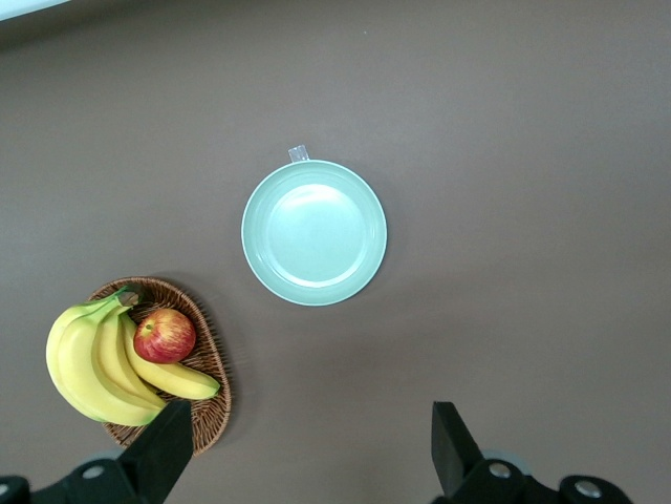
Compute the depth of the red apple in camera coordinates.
53.1 centimetres
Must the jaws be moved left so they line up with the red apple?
yes
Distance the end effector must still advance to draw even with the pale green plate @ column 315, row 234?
41.3 centimetres
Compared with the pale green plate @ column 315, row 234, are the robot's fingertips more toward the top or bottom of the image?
bottom
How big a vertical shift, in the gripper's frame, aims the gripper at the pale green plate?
5.7 centimetres up
